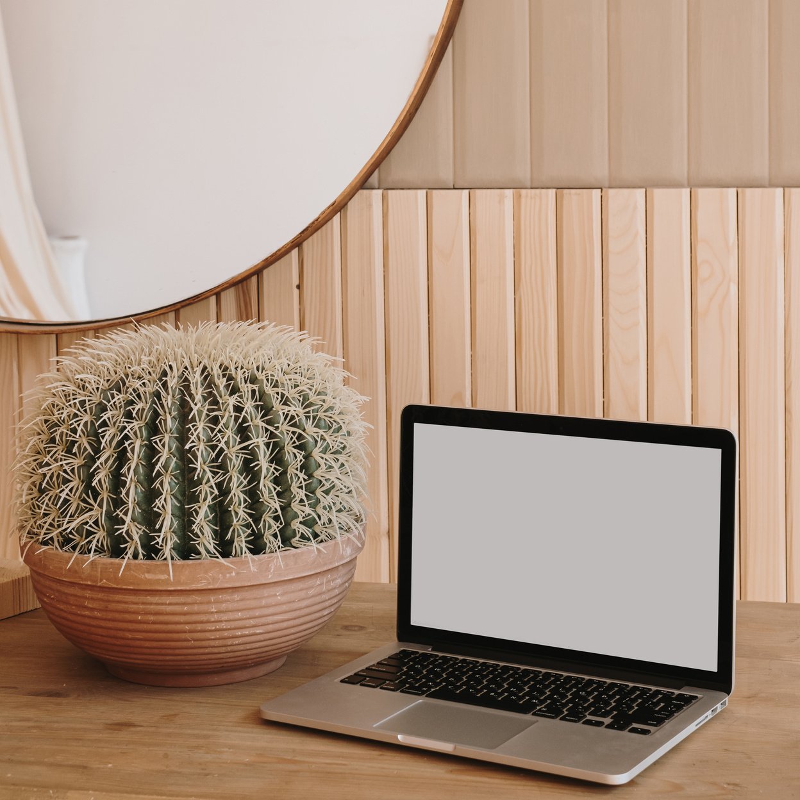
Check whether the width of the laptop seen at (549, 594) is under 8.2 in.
no
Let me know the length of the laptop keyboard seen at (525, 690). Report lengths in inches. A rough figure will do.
That's around 11 in.
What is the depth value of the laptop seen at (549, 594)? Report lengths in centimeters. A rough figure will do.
The camera is 124 cm from the laptop seen at (549, 594).
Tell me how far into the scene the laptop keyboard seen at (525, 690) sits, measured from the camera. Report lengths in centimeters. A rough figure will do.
Depth: 117 cm.
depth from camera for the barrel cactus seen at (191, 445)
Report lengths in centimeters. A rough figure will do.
Close to 113 cm.
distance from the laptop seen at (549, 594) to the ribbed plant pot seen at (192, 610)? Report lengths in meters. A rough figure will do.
Looks like 0.31 m.
